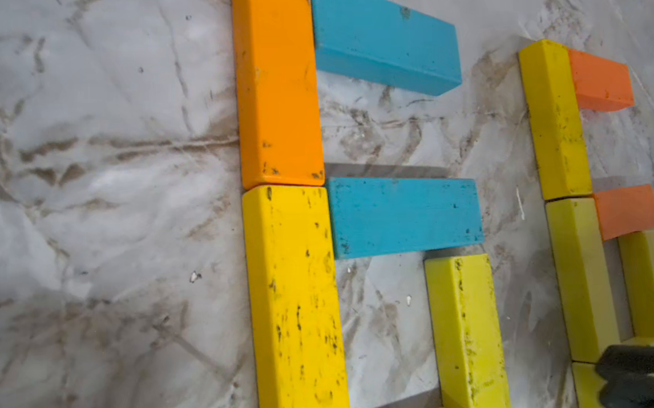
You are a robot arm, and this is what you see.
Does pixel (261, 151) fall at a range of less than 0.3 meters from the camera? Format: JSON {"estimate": true}
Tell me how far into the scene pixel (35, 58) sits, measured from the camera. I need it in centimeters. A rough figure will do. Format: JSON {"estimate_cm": 10}
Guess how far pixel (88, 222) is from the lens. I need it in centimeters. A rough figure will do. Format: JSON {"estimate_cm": 10}
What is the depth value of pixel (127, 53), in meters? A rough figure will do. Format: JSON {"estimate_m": 0.12}
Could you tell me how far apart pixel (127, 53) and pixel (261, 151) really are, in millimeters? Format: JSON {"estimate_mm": 55}
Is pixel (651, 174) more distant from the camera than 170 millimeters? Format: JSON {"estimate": true}
